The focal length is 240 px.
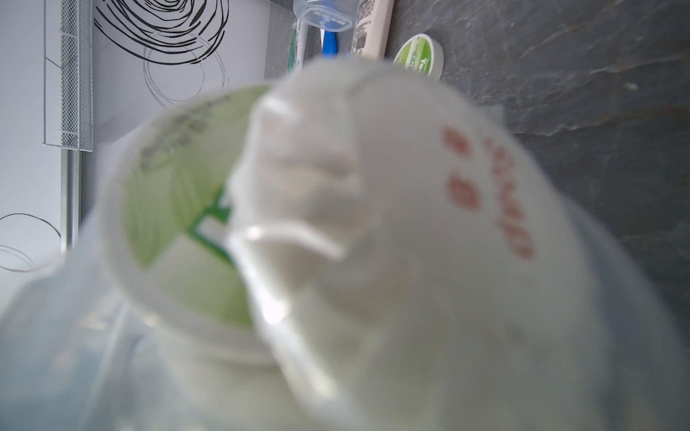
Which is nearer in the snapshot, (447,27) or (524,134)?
(524,134)

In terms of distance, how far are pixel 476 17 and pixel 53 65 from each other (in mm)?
771

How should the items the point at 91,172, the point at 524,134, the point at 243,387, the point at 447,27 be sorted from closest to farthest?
the point at 243,387 < the point at 524,134 < the point at 447,27 < the point at 91,172

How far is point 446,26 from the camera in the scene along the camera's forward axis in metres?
0.17

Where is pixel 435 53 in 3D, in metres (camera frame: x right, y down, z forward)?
(0.066, -0.101, 0.162)

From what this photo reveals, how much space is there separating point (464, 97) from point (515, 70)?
2.8 centimetres

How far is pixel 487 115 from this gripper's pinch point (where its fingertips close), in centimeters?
14.1

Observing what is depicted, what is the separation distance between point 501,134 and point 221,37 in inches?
30.54

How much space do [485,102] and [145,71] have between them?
763 mm

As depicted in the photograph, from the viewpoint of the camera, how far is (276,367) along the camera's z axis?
0.04 metres

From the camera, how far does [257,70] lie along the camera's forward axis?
703mm

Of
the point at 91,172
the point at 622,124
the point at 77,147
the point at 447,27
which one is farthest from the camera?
the point at 91,172

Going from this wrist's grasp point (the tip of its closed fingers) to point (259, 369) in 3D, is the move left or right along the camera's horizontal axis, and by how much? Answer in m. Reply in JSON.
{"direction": "left", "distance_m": 0.016}

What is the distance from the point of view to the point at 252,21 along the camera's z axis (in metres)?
0.68

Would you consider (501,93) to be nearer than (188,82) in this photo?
Yes

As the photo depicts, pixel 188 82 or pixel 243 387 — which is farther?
pixel 188 82

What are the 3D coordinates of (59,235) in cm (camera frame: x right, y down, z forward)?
(-64.0, 4.5, 55.3)

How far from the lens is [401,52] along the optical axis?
7.36 inches

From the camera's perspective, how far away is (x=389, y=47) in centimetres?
21.4

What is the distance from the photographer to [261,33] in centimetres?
69.4

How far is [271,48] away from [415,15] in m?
0.53

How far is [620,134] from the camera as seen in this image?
3.74 inches

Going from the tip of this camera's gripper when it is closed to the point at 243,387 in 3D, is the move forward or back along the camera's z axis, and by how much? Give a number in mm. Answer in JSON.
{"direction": "back", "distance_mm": 50}

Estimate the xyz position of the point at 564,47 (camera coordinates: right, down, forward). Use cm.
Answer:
(10.5, -7.2, 11.1)

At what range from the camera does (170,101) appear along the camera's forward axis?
2.039 feet

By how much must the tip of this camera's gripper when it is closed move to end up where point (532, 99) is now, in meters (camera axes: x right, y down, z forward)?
(0.097, -0.105, 0.025)

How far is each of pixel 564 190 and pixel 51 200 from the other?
858 mm
